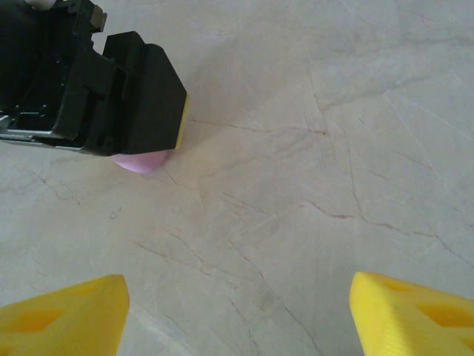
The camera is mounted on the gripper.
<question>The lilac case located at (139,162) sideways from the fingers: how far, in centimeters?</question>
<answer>Close to 6.7cm to the left.</answer>
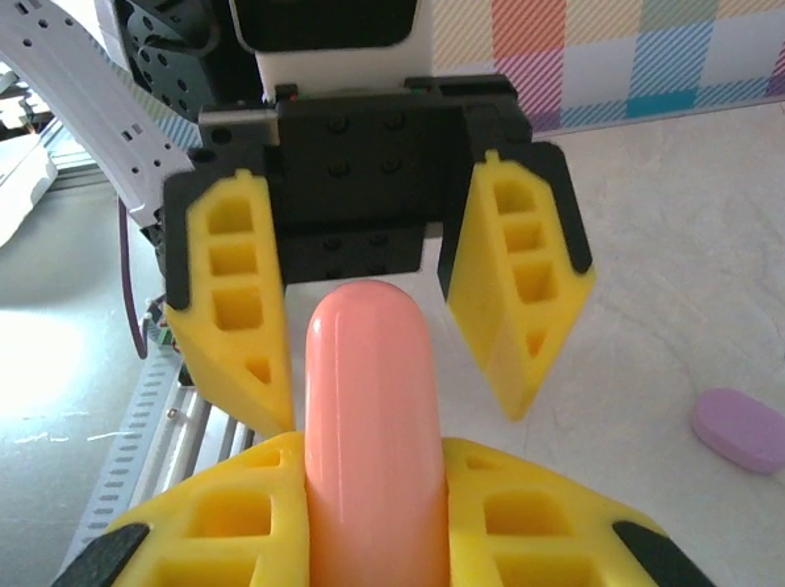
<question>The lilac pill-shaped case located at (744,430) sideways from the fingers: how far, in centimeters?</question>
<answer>Close to 24.4cm to the right.</answer>
